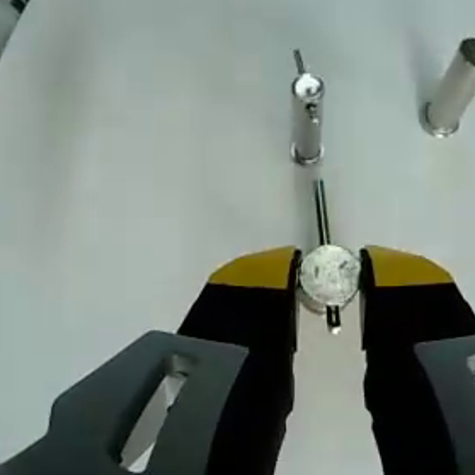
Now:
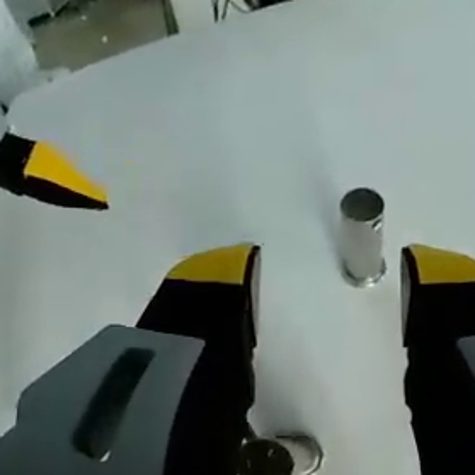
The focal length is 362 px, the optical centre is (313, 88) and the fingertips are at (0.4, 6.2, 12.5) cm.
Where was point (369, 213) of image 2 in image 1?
out of view
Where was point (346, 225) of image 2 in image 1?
[453, 70]
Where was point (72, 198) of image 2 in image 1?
out of view
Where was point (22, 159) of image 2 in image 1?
out of view
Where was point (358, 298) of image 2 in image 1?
[430, 147]
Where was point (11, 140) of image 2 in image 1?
out of view
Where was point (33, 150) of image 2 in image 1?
out of view
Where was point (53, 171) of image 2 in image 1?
out of view
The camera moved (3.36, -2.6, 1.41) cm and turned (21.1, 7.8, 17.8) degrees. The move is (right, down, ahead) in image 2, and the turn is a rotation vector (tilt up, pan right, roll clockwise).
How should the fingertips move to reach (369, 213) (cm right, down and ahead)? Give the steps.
Same point in image 1: out of view, so can't triangulate
Depth ≈ 14.7 cm
Right of the camera ≈ 2.4 cm
Down from the camera ≈ 5.3 cm
Offset = (right, down, depth) - fingertips = (2.4, 5.3, 14.7) - (0.4, 6.2, 12.5) = (2.0, -0.9, 2.2) cm
Between the fingers? no
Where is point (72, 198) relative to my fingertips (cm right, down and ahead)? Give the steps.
Same point in image 1: out of view, so can't triangulate
Depth ≈ 14.0 cm
Right of the camera ≈ -11.6 cm
Down from the camera ≈ 5.3 cm
Offset = (right, down, depth) - fingertips = (-11.6, 5.3, 14.0) - (0.4, 6.2, 12.5) = (-12.0, -0.9, 1.5) cm
Between the fingers? no
